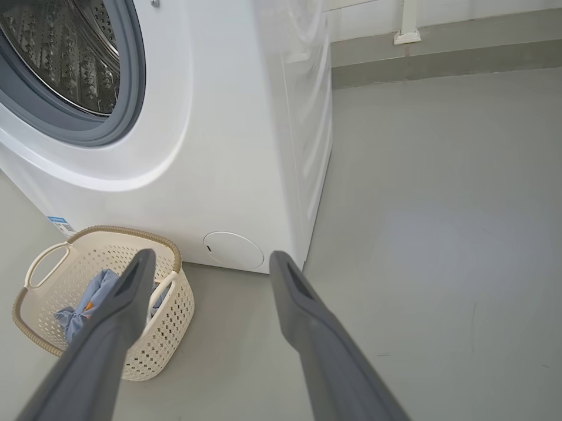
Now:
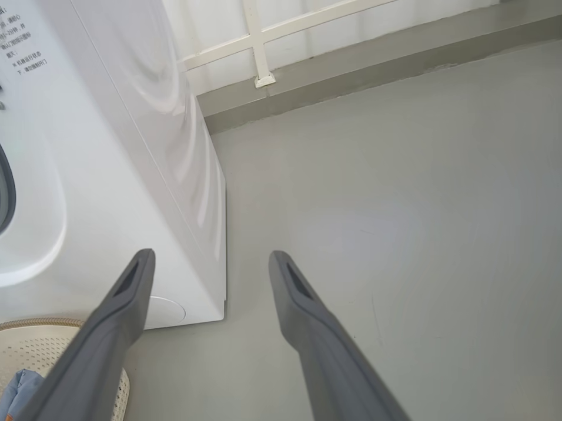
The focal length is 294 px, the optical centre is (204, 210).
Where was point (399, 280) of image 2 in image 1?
[522, 295]
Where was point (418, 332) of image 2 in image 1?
[528, 356]
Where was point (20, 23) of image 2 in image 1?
out of view
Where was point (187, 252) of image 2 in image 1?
[290, 199]
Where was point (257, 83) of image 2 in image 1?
[397, 39]
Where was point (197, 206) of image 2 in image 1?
[305, 157]
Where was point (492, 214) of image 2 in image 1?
out of view
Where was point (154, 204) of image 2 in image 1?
[275, 137]
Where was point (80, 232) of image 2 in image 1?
[191, 153]
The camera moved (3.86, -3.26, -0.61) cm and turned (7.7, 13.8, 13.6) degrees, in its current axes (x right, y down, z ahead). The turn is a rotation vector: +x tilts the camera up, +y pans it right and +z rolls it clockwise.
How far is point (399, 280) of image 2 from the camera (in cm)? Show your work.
Same point in image 1: (522, 295)
Lens distortion: too large to triangulate
Depth ~ 45.9 cm
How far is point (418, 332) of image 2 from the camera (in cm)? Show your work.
Same point in image 1: (528, 356)
Lens distortion: too large to triangulate
Depth ~ 39.7 cm
